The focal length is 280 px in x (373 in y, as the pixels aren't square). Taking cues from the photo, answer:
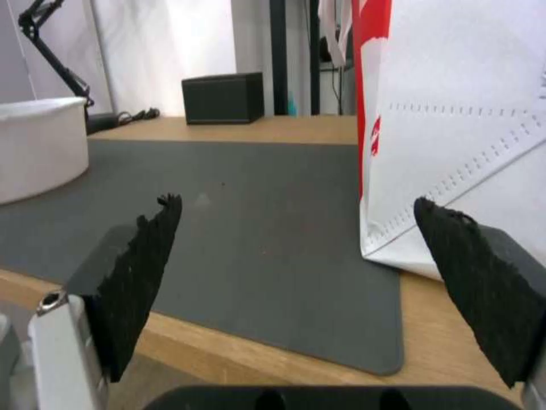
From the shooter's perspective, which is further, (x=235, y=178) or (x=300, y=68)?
(x=300, y=68)

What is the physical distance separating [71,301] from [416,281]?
0.754 feet

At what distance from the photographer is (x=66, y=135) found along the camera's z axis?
43.1 cm

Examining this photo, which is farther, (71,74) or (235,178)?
(71,74)

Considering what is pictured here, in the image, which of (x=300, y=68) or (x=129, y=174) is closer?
(x=129, y=174)

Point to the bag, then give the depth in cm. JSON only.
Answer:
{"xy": [455, 114], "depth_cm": 17.7}

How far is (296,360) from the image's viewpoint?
17.8 cm

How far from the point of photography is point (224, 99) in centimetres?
75.0

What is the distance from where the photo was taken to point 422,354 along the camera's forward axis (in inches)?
6.85

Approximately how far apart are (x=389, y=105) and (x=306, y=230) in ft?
0.45

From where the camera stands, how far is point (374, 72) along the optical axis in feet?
0.68

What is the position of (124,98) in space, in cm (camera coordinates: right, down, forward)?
(-57.0, -31.4, 103.5)

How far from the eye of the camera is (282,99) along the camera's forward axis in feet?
3.15

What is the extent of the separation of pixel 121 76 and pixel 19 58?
0.45 metres

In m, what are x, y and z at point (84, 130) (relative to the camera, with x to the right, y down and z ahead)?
(-0.334, -0.103, 0.477)

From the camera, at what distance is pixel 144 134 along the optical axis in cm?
75.1

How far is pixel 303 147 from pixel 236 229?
277 millimetres

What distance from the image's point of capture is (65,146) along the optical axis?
431 millimetres
